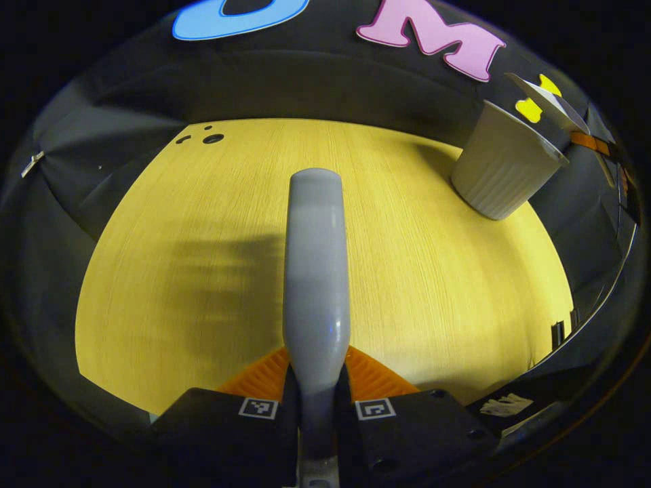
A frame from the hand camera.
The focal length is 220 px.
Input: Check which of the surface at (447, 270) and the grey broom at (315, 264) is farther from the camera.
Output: surface at (447, 270)
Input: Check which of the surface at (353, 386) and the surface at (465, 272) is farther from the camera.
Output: surface at (465, 272)
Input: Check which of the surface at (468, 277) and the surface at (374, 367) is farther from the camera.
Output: surface at (468, 277)
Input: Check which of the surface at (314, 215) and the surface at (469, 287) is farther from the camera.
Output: surface at (469, 287)
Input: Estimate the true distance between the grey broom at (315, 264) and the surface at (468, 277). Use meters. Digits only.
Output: 0.176
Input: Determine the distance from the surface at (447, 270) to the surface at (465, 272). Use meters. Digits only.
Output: 0.024
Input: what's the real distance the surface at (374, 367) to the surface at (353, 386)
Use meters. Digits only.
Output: 0.020
